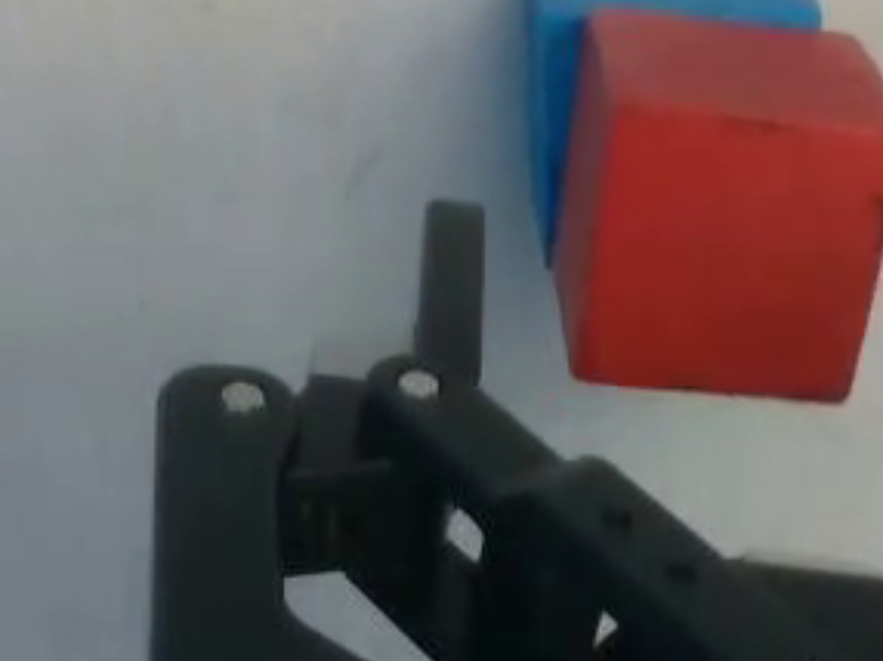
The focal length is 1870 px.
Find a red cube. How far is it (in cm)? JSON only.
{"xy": [736, 149], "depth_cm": 29.2}
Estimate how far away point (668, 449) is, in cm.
43.5
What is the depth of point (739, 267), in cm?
30.4
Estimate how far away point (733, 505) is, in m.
0.45
